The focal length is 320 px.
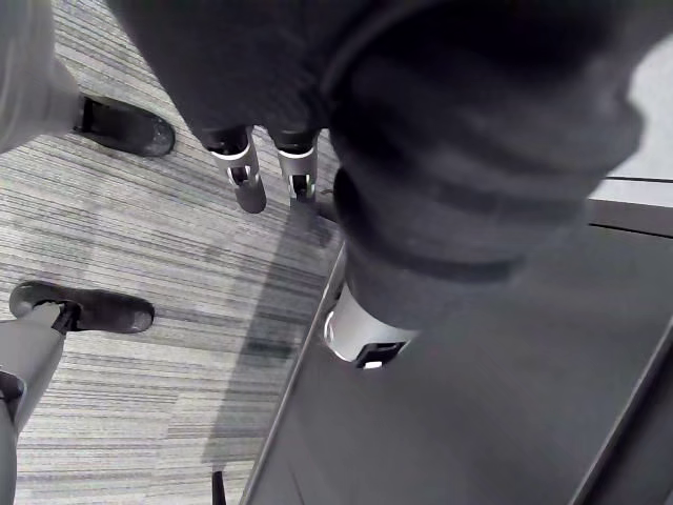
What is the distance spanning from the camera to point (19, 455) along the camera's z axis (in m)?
0.550

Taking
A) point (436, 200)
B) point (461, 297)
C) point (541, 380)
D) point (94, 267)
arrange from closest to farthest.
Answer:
point (436, 200)
point (461, 297)
point (541, 380)
point (94, 267)

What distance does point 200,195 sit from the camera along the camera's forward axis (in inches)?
21.52

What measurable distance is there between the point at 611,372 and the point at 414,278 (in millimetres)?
149

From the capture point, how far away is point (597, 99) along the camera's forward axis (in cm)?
4.7

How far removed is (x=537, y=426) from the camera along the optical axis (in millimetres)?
182

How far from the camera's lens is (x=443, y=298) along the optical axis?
9.0 centimetres

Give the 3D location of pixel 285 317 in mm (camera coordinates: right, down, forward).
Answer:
(-134, 119, 701)

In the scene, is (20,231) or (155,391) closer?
(20,231)

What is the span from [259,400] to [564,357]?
699 millimetres

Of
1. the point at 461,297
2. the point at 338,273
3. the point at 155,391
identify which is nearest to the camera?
the point at 461,297

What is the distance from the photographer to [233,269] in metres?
0.616

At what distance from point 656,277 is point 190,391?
73.9 cm

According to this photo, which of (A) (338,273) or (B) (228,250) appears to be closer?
(A) (338,273)

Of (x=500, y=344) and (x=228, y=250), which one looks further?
(x=228, y=250)

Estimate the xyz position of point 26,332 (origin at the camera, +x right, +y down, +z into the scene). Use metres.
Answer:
(-0.382, 0.083, 0.372)

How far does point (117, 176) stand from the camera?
48.9 centimetres

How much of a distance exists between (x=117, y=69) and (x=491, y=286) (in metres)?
0.592

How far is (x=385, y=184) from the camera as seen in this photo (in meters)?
0.068

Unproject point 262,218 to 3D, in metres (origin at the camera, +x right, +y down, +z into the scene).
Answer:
(-0.162, -0.088, 0.609)

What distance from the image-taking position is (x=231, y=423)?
2.379ft

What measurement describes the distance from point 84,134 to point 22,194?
123 millimetres

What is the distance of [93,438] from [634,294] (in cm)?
83.3
